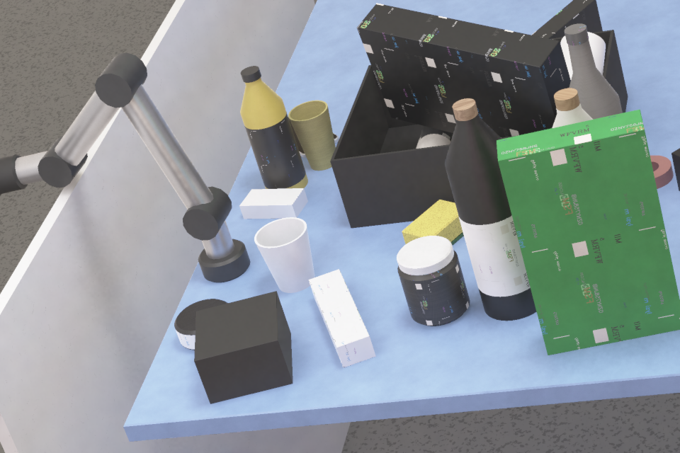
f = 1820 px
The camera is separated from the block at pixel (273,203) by 9.3 ft.
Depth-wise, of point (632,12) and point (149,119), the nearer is point (149,119).
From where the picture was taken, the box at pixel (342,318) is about 8.2 ft away.
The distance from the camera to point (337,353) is 8.1 ft.
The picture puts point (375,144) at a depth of 9.5 ft.
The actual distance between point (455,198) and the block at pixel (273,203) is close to 1.7 ft.
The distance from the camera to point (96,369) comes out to 9.2 ft.
